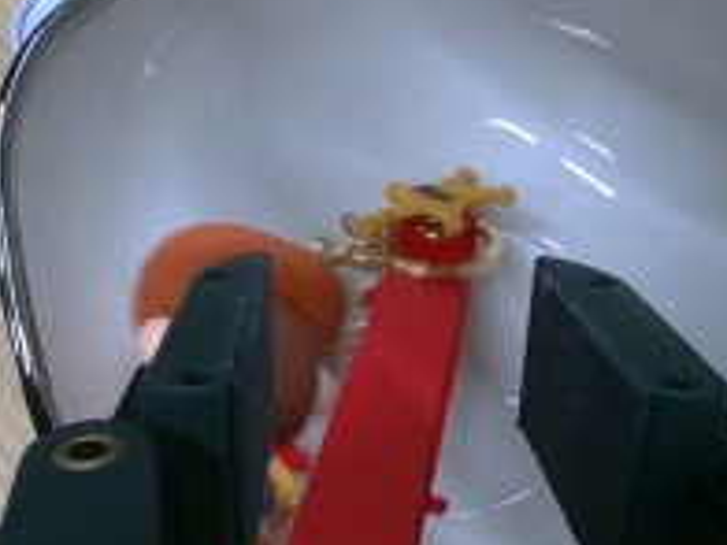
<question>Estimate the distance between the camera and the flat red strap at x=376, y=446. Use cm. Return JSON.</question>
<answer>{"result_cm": 11.9}</answer>
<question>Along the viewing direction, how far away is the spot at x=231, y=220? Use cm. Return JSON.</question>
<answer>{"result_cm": 15.9}</answer>
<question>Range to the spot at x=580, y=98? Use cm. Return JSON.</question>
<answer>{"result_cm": 15.4}</answer>
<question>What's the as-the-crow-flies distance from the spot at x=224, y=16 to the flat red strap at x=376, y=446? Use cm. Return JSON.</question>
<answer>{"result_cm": 8.2}</answer>
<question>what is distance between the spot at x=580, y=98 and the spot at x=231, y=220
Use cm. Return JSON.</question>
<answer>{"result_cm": 7.1}</answer>
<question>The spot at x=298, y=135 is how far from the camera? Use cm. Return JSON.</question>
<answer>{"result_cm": 16.2}</answer>
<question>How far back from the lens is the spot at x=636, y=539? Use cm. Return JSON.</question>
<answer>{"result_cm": 7.7}</answer>
